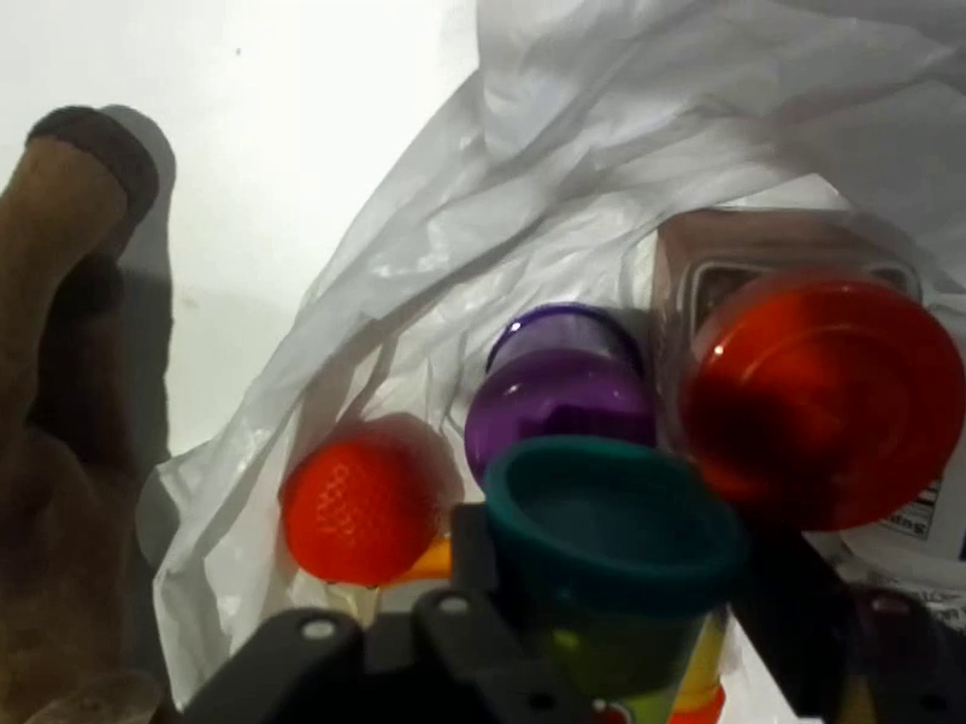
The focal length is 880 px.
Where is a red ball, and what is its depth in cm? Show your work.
Location: (360, 501)
Edge pixels: (282, 510), (436, 510)
Apparent span = 436 - 282 = 154 px
True span ≈ 4.3 cm
Distance = focal length · true span / apparent span = 880 · 4.3 / 154 = 24.6 cm
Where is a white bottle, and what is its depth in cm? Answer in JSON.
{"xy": [949, 546], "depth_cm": 21.1}
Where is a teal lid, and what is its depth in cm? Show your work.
Location: (617, 534)
Edge pixels: (487, 495), (745, 560)
Apparent span = √((745 - 487)² + (560 - 495)²) = 266 px
True span ≈ 4.5 cm
Distance = focal length · true span / apparent span = 880 · 4.5 / 266 = 14.9 cm
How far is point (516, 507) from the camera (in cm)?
15.5
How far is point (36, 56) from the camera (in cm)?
24.8
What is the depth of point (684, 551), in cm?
15.5
